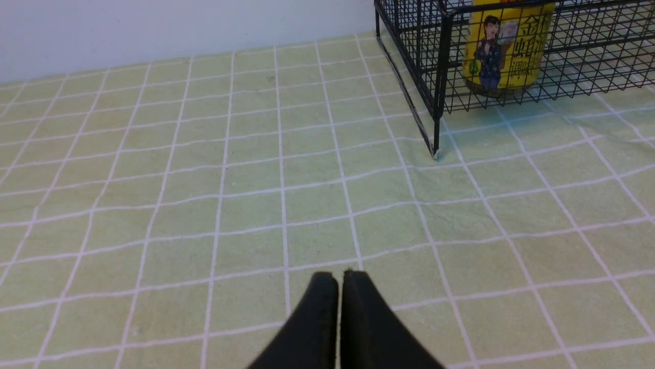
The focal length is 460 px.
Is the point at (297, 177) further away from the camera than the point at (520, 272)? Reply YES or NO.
YES

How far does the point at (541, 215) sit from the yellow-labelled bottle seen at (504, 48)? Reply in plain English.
distance from the yellow-labelled bottle seen at (504, 48) to the point at (541, 215) is roughly 4.7 inches

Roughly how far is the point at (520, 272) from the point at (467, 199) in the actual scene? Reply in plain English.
The distance of the point at (520, 272) from the point at (467, 199) is about 2.7 inches.

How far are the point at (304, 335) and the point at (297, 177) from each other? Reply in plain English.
The distance from the point at (304, 335) to the point at (297, 177) is 11.3 inches.

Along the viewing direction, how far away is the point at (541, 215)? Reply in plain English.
The point at (541, 215) sits 12.4 inches from the camera.

